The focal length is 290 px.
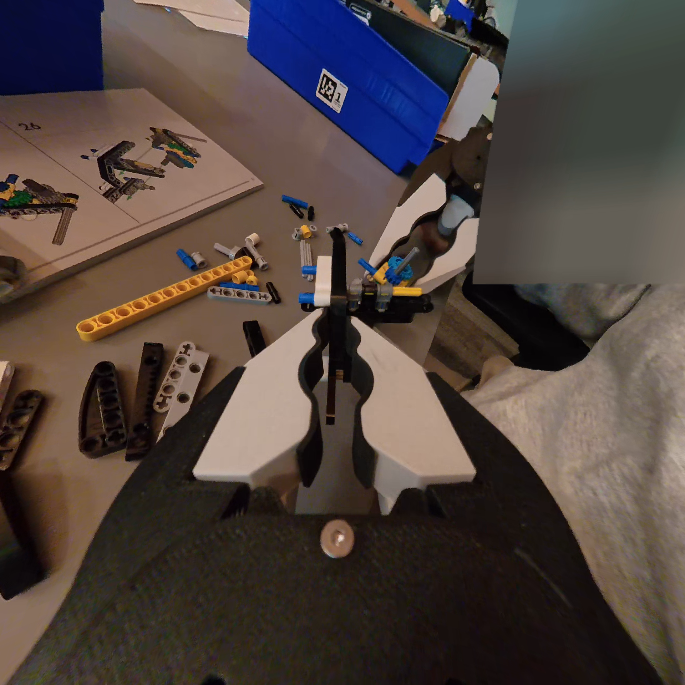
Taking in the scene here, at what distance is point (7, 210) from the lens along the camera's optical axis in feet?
0.479

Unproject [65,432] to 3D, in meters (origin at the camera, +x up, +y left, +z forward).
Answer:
(-0.037, 0.113, 0.117)

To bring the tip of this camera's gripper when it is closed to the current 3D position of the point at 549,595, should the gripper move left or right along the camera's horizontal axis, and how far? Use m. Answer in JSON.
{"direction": "right", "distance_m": 0.032}

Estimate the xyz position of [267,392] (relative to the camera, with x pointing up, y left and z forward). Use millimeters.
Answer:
(-15, 22, 86)

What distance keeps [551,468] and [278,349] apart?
0.202 meters

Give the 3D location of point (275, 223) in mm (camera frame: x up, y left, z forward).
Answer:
(99, 56, 241)

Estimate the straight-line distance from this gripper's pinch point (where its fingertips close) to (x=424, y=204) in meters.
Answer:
0.149

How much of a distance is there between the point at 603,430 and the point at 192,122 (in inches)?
15.89

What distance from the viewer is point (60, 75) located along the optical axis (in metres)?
0.196

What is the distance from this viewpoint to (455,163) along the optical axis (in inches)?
9.31

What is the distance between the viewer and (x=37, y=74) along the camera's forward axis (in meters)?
0.186

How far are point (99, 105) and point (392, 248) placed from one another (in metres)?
0.243

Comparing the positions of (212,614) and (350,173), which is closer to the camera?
(212,614)

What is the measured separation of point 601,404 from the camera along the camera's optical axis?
0.647 ft

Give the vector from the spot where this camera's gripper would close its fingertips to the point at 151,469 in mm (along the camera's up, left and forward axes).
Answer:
(-43, 43, -88)

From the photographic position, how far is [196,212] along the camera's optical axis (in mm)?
203

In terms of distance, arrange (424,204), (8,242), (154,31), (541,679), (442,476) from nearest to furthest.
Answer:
(541,679) → (442,476) → (8,242) → (424,204) → (154,31)

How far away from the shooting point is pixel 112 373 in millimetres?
128

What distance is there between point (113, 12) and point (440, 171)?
37.1 cm

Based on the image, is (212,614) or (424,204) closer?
(212,614)

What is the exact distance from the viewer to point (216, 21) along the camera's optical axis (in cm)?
39.5

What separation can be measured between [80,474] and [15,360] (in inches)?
2.25

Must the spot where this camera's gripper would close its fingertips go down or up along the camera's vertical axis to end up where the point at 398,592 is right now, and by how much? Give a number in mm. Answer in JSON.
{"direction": "down", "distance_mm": 53}

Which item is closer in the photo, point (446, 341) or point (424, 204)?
point (424, 204)

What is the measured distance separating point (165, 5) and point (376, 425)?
0.554 meters

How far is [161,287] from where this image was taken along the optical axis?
0.549 ft

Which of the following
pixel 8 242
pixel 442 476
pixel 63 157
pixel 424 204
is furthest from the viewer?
pixel 424 204
